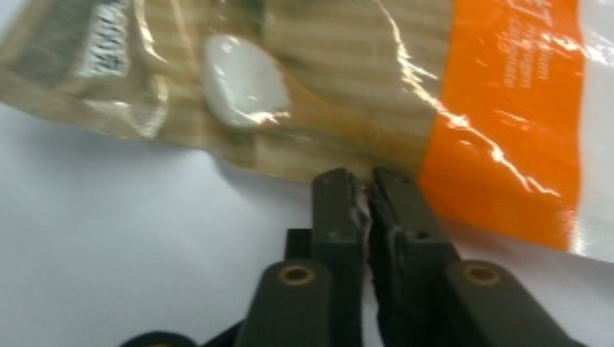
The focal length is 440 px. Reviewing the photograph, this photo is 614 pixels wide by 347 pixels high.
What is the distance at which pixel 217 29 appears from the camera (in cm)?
11.2

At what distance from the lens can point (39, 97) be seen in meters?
0.107

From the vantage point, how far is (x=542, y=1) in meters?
0.115

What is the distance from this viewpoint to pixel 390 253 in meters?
0.076

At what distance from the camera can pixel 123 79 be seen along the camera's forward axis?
0.114 meters

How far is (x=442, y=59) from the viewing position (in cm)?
10.5

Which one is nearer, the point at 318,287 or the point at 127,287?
the point at 318,287

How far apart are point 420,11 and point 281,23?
0.113 feet

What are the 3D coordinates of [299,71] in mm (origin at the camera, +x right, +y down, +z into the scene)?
(-2, -25, 107)

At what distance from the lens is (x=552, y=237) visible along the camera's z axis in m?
0.101

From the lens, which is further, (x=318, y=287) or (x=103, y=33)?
(x=103, y=33)

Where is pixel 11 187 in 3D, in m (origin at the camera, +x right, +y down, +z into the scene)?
(-0.084, 0.004, 0.125)

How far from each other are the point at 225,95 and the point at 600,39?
98 mm

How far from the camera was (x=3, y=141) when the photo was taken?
0.130 meters

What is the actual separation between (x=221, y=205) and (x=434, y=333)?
2.83 inches

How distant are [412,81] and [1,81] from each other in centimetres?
9.7

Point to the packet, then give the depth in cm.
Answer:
(458, 69), 10.5 cm

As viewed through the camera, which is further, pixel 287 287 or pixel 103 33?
pixel 103 33
